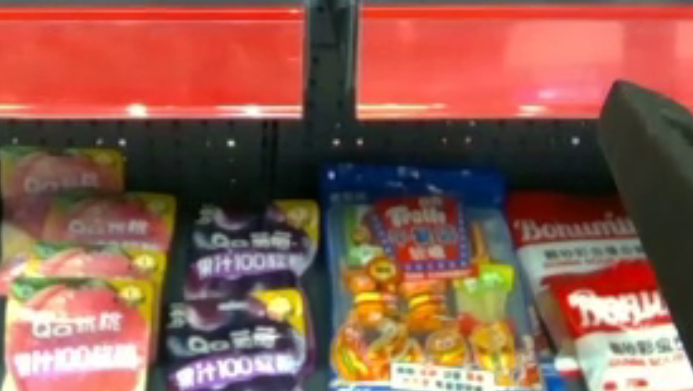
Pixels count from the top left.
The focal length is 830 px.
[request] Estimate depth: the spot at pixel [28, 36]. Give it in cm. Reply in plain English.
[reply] The spot at pixel [28, 36] sits 27.9 cm from the camera.
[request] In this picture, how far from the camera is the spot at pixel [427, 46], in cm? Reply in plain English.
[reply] The image puts the spot at pixel [427, 46] at a depth of 29.8 cm.
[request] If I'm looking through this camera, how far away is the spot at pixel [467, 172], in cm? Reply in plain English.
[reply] The z-distance from the camera to the spot at pixel [467, 172] is 76.4 cm.
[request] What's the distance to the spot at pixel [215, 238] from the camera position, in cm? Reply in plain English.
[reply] The spot at pixel [215, 238] lies at roughly 70.5 cm from the camera.
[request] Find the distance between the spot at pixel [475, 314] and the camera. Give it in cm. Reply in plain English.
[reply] The image puts the spot at pixel [475, 314] at a depth of 66.5 cm.
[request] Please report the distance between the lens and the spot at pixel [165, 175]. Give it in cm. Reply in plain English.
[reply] The spot at pixel [165, 175] lies at roughly 74.1 cm from the camera.
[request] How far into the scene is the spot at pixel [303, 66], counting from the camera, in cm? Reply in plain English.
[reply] The spot at pixel [303, 66] has a depth from the camera of 29.5 cm.
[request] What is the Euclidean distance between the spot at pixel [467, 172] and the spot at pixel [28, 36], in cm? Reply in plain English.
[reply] A straight line from the spot at pixel [467, 172] to the spot at pixel [28, 36] would be 53.3 cm long.
